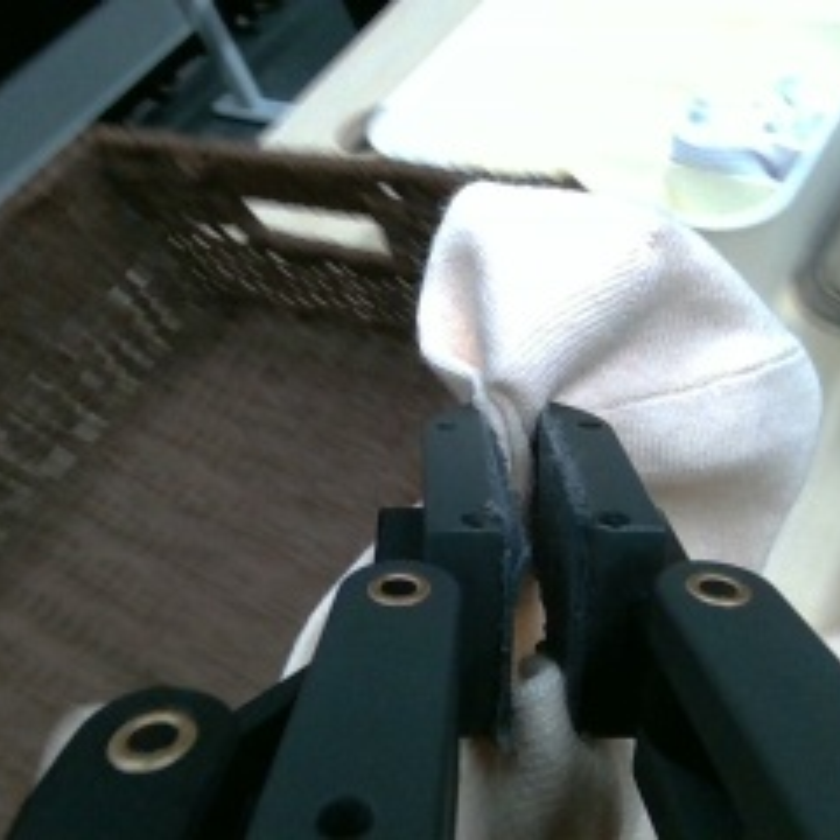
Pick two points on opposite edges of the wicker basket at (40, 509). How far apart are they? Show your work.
Real size ≈ 25.5 cm
Edge pixels: (85, 138), (85, 701)
Apparent size = 701 − 138 = 563 px
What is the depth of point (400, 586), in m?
0.07
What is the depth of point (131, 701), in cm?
6.0
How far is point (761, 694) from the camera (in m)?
0.06
